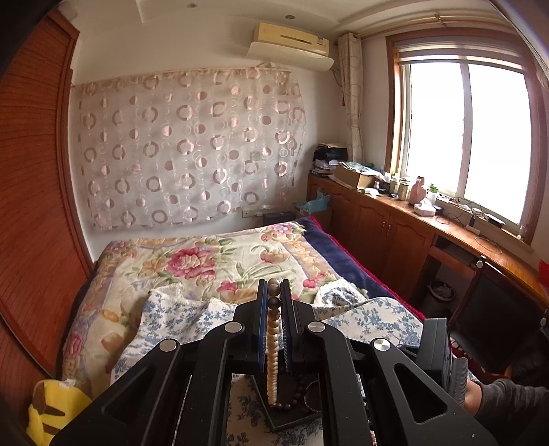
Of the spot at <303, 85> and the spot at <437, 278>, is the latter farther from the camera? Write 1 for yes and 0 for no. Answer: 0
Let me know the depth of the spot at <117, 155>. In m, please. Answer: 1.42 m
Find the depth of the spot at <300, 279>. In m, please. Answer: 1.01 m
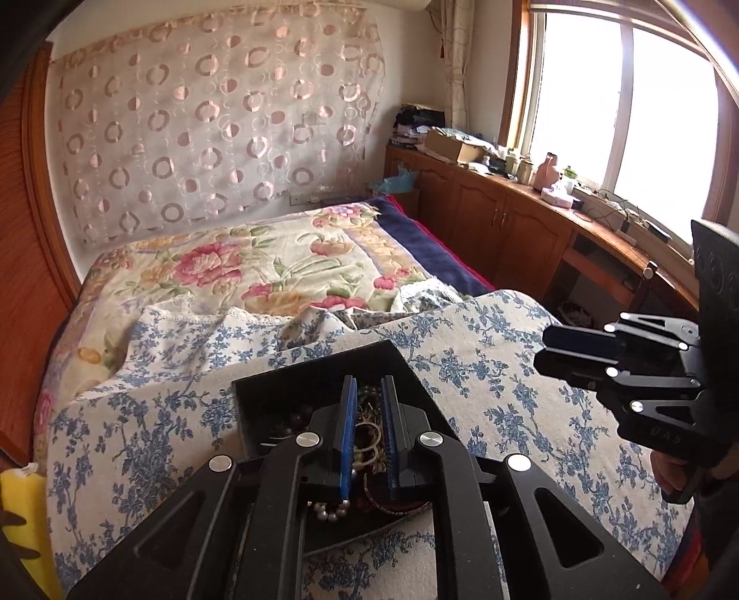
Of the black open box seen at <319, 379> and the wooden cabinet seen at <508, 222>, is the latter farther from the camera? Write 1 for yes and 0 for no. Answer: 1
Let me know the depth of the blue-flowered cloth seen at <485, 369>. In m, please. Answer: 0.28 m
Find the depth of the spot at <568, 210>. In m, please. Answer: 1.08 m
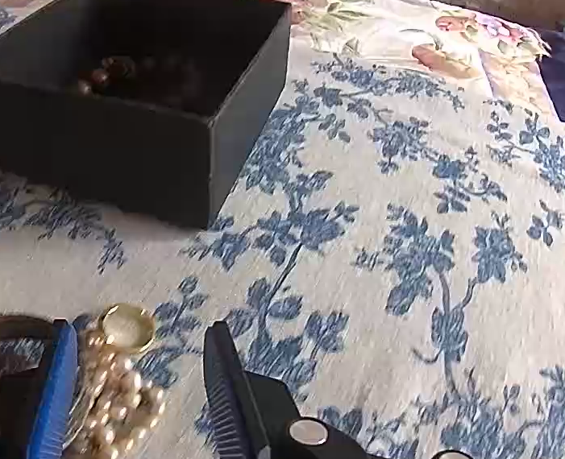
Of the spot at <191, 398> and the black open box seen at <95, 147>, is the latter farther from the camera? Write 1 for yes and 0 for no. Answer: 1
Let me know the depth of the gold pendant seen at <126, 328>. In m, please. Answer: 0.17 m
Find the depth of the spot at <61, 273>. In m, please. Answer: 0.18 m
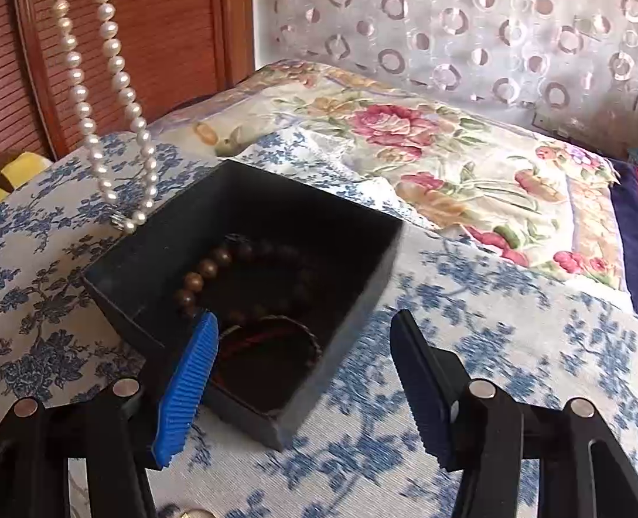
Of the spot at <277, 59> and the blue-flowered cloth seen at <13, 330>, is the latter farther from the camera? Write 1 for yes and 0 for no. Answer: 0
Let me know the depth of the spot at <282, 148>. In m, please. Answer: 0.81 m
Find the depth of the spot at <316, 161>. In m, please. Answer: 0.83 m
